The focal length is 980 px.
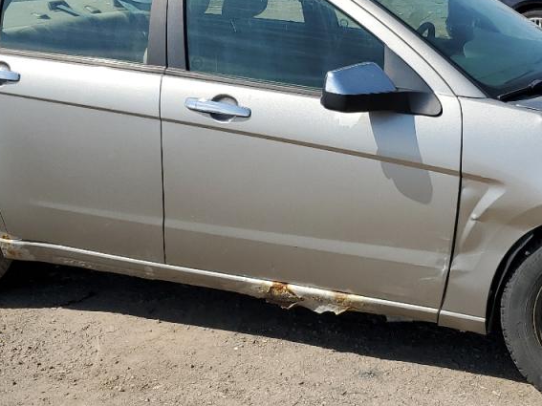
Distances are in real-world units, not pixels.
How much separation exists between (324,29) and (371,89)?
0.44 meters

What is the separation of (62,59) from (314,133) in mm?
1254

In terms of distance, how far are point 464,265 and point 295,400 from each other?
0.84 meters

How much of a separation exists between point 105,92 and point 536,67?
71.3 inches

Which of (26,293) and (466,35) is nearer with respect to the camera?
(466,35)

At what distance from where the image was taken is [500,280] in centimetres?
363

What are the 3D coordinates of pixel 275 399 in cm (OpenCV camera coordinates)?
(2, 76, 386)

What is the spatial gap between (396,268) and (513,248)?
1.51 feet

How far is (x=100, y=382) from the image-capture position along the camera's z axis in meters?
4.08

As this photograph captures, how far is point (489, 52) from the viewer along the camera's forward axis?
4003mm

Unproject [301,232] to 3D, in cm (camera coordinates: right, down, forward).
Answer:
(12, 12, 387)

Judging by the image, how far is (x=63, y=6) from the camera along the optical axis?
14.3 feet

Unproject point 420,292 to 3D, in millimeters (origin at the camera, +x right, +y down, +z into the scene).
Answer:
(571, 343, 3740)

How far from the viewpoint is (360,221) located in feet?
12.3

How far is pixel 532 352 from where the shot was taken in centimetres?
361

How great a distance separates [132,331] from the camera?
14.9ft

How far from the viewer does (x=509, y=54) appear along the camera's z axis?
4065 mm

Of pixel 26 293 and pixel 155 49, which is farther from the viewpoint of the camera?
pixel 26 293

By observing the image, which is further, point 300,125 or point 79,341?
point 79,341

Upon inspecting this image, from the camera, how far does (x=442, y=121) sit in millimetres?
3574

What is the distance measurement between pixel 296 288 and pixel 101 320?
1.14 metres
